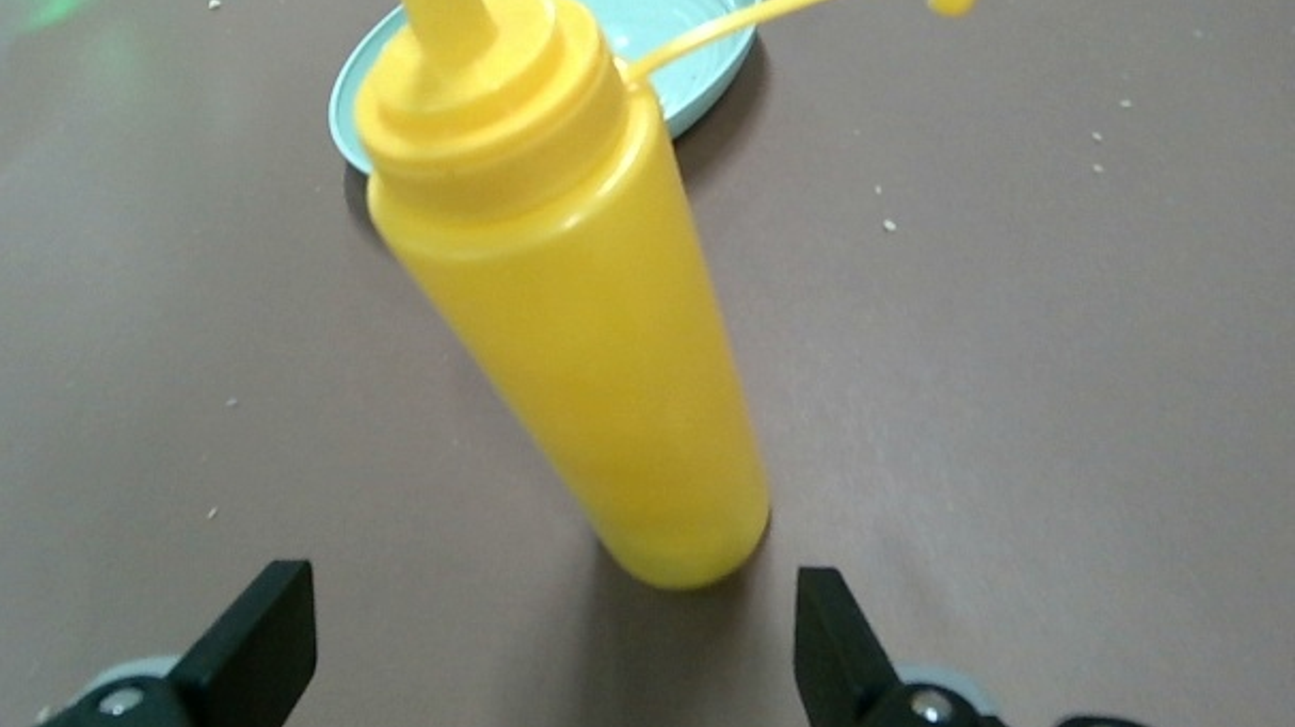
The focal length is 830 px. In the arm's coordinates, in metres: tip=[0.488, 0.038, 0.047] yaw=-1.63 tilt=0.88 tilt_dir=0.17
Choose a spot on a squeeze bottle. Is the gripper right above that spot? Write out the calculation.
Squeeze bottle: at (523, 190)
Where the gripper would land: (633, 669)
Error right in the picture ≈ 0.023 m (as if seen from straight overhead; perspective puts the point's pixel left of the landing spot)
Error up in the picture ≈ 0.017 m
Picture right, in the arm's axes = (cos(yaw), sin(yaw)) = (cos(-1.63), sin(-1.63)) = (-0.059, -0.998)
Picture up, in the arm's axes = (-sin(yaw), cos(yaw)) = (0.998, -0.059)
Move = error right × picture right + error up × picture up = 0.023 × (-0.059, -0.998) + 0.017 × (0.998, -0.059) = (0.016, -0.024) m
Goal = tip + move = (0.488, 0.038) + (0.016, -0.024) = (0.504, 0.014) m
Length of the move = √(0.016² + (-0.024)²) = 0.029 m
Lined up (within 0.02 m)? 0.029 ≥ 0.02, so no
